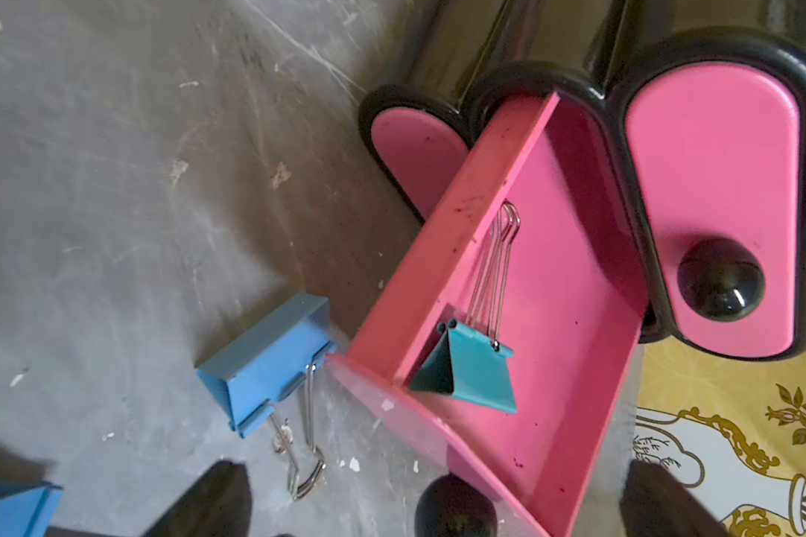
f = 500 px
The z-distance from the camera to the teal binder clip @ 462,372 is 18.3cm.
The approach-axis offset between the TCP and the bottom drawer @ 576,297 is 16.2cm.
The left/right displacement of the bottom drawer @ 576,297 relative to the tool tip is 8.2cm to the right.
The left/right displacement of the teal binder clip @ 462,372 relative to the tool tip is 1.2cm to the right.
